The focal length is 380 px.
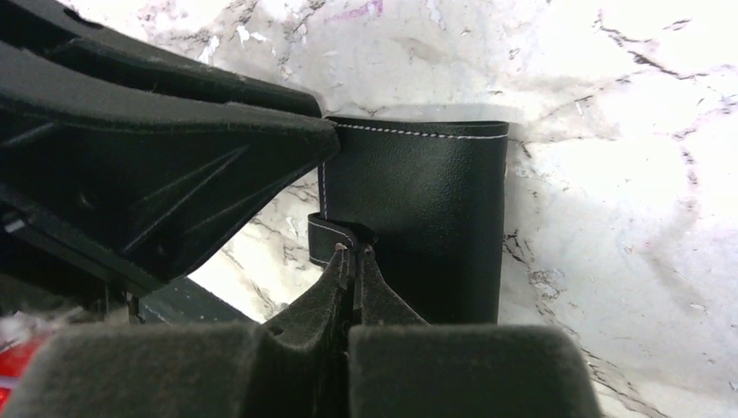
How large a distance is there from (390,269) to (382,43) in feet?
0.285

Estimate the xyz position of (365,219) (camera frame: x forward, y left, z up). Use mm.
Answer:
(153, 2, -3)

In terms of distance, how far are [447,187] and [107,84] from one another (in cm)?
10.1

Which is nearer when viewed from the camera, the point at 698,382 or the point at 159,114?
the point at 159,114

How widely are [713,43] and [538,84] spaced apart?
1.59 inches

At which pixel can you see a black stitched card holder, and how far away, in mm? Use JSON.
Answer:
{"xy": [426, 218], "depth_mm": 137}

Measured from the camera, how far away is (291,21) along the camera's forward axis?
0.154m

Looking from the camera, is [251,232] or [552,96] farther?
[251,232]

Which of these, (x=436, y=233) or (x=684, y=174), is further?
(x=436, y=233)

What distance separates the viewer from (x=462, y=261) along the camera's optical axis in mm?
136

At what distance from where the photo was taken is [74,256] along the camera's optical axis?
0.102 m

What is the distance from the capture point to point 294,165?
0.137 m

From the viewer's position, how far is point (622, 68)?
10.3 centimetres

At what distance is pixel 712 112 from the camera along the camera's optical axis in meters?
0.097

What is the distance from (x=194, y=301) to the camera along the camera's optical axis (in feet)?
0.947

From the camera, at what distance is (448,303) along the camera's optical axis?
0.146 meters

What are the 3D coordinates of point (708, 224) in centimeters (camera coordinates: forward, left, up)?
(10.5, -9.5, -0.4)
